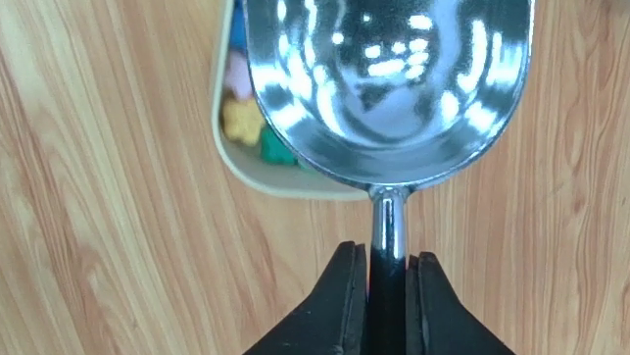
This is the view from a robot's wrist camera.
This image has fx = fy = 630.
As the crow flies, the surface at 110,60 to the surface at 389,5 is 21.3 cm.
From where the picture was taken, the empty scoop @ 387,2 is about 12.0 cm away.
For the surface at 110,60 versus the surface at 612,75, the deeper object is the surface at 612,75.
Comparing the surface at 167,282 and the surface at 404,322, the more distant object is the surface at 167,282.
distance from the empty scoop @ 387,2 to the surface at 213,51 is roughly 20.2 cm
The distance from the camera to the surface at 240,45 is 29.7 cm.
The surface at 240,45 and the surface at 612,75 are 22.2 cm apart.
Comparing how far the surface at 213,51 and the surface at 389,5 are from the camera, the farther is the surface at 213,51.
